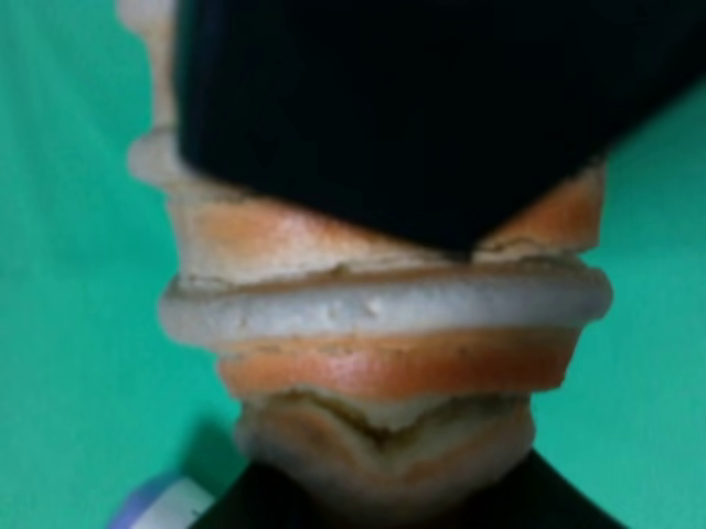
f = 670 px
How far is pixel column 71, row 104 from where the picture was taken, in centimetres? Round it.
32 cm
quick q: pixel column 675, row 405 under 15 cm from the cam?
no
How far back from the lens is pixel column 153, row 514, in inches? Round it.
11 in
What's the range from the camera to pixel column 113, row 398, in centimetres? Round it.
32 cm
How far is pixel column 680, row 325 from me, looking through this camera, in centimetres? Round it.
29 cm
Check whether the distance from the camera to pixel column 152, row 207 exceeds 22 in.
no
